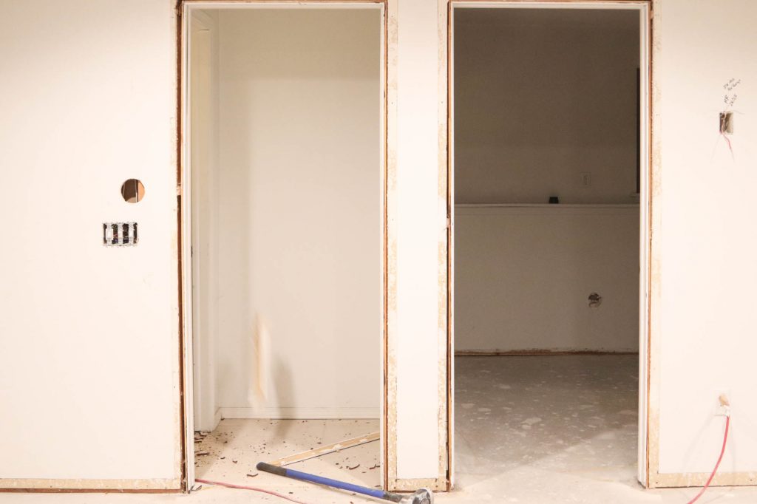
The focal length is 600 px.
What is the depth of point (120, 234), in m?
2.531
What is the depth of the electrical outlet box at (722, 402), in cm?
256.1
